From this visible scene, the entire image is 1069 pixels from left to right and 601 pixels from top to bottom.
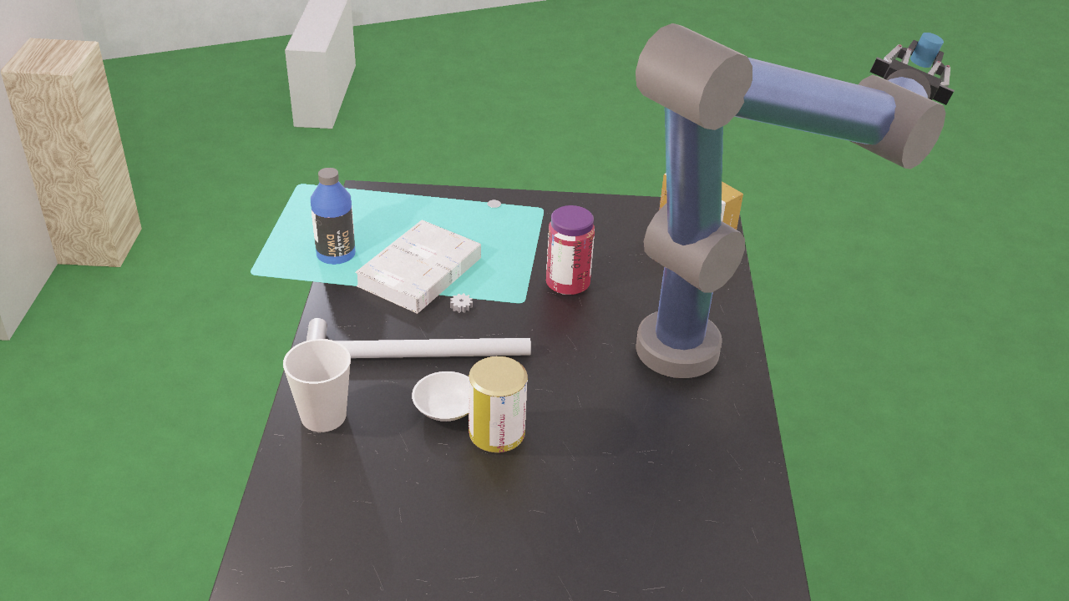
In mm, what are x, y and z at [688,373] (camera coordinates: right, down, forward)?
(217, 103, 1544)

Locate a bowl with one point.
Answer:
(443, 396)

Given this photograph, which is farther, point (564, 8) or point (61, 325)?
point (564, 8)

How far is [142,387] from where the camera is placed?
2574mm

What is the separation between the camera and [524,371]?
1.393m

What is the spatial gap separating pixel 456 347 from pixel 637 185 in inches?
73.69

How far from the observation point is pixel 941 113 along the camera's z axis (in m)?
1.426

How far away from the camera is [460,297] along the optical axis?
5.449ft

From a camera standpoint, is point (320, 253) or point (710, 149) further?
point (320, 253)

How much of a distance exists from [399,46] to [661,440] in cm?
285.4

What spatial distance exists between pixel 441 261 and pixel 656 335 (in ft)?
1.187

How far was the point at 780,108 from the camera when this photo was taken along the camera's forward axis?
1.317 m

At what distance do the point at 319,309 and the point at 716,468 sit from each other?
2.089 ft

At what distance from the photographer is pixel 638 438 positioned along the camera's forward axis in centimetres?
145.9

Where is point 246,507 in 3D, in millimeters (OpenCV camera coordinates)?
(-353, 255, 1344)

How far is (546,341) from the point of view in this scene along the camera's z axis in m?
1.605

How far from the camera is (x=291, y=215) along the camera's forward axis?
72.05 inches

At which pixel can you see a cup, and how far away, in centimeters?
[323,396], 139.7 centimeters

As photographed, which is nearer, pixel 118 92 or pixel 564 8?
pixel 118 92
